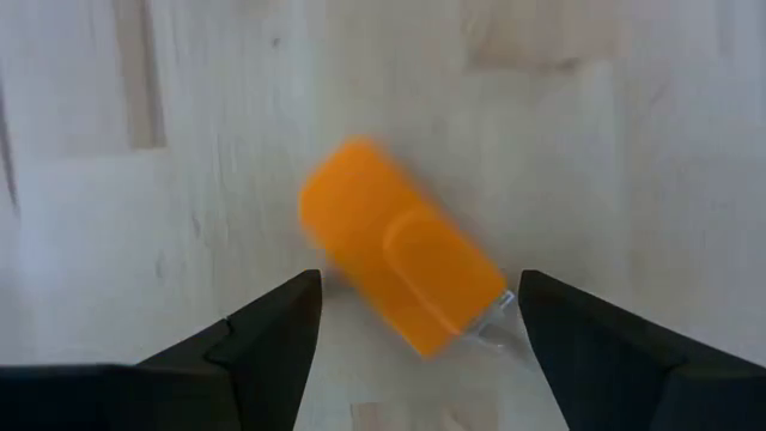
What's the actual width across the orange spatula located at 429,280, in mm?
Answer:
31mm
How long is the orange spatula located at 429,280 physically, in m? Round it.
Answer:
0.06m
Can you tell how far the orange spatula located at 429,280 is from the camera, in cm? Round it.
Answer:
11cm
